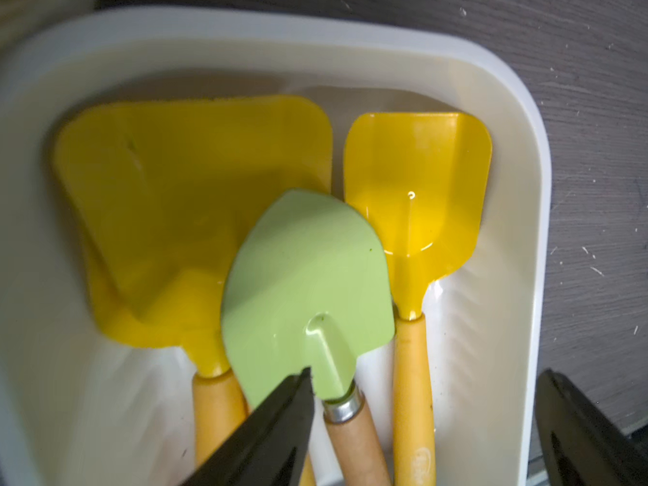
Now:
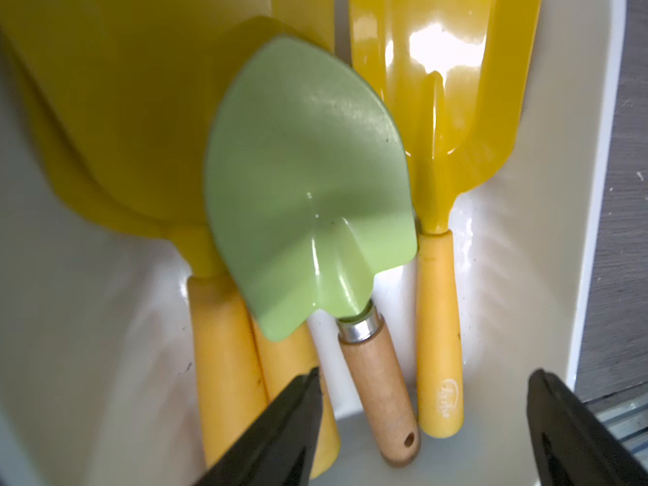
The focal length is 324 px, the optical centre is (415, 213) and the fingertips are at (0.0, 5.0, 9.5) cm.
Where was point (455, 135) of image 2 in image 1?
[427, 236]
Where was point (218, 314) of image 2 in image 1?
[217, 402]
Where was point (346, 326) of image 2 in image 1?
[332, 407]
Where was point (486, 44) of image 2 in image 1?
[450, 174]
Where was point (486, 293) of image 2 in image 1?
[455, 363]
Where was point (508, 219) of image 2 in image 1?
[471, 301]
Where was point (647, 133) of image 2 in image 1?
[589, 215]
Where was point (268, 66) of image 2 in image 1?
[279, 211]
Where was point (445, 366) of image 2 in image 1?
[419, 436]
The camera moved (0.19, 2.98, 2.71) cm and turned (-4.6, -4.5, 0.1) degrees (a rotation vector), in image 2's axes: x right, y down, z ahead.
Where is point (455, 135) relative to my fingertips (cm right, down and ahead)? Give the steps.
Match in image 1: (427, 236)
Lens distortion: small, but non-square pixels can throw off triangulation
Depth by eye ≈ 13.5 cm
Right of the camera ≈ 1.7 cm
Down from the camera ≈ -3.0 cm
From the fingertips = (right, down, depth) − fingertips = (1.7, -3.0, 13.5) − (0.0, 5.0, 9.5) = (1.7, -8.0, 4.0) cm
Between the fingers? no
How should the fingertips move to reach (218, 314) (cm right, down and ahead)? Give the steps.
Match in image 1: (217, 402)
Lens distortion: small, but non-square pixels can throw off triangulation
Depth by eye ≈ 11.4 cm
Right of the camera ≈ -6.9 cm
Down from the camera ≈ 3.3 cm
From the fingertips = (right, down, depth) − fingertips = (-6.9, 3.3, 11.4) − (0.0, 5.0, 9.5) = (-6.9, -1.7, 1.9) cm
Between the fingers? no
